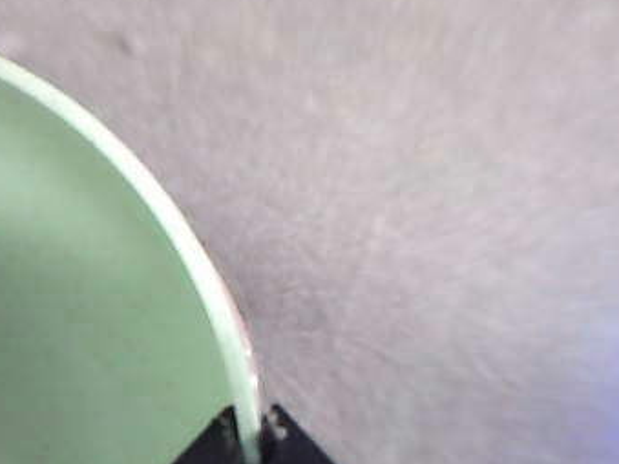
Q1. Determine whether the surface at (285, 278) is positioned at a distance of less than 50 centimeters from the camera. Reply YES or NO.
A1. YES

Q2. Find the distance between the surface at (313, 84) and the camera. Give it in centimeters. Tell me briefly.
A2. About 32.2 centimeters.

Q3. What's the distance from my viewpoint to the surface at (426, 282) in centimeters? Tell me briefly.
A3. Approximately 31.4 centimeters.

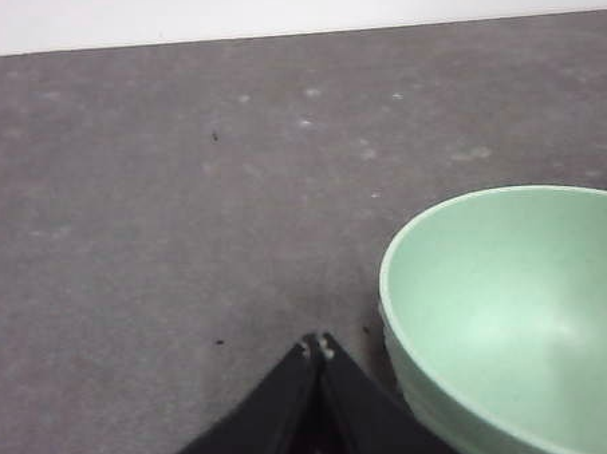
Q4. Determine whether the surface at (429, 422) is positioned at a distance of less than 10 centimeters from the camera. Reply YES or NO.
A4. NO

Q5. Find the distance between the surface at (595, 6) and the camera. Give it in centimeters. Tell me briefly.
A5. About 81.6 centimeters.

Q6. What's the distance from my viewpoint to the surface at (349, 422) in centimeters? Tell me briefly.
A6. Approximately 9.1 centimeters.

